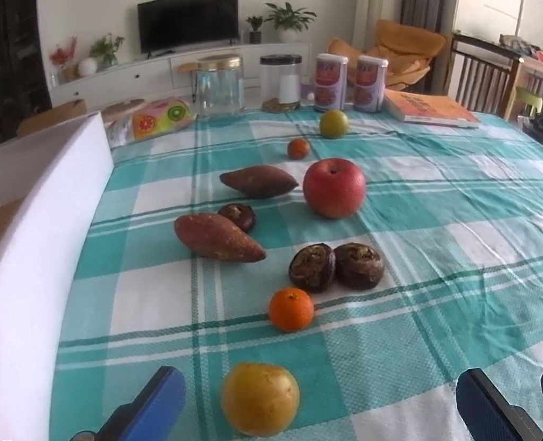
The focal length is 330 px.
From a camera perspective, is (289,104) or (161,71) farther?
(161,71)

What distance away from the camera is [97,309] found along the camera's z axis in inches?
10.50

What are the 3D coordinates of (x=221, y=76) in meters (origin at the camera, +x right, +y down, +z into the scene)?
(-0.098, -0.271, 0.575)

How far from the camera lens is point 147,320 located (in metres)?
0.26

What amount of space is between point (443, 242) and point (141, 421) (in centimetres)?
33.1

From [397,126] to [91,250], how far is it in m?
0.56

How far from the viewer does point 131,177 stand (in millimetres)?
461

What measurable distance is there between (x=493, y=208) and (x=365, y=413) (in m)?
0.34

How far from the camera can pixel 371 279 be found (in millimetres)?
263

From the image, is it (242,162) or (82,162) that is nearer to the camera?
(82,162)

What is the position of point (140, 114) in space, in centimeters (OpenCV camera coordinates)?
(-25.5, -21.1, 58.1)

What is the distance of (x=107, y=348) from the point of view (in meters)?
0.23

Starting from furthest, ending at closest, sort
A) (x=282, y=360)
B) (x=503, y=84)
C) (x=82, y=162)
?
1. (x=503, y=84)
2. (x=82, y=162)
3. (x=282, y=360)

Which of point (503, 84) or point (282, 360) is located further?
point (503, 84)

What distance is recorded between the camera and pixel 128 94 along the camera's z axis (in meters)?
2.55

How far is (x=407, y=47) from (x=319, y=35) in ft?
2.99

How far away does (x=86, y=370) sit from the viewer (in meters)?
0.22

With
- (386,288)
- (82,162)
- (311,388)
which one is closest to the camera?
(311,388)

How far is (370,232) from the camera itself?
332mm

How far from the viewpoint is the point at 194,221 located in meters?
0.30

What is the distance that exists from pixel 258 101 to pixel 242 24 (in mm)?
2413

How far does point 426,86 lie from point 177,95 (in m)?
2.06

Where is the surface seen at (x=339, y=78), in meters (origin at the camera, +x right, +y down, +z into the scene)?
(0.124, -0.286, 0.601)
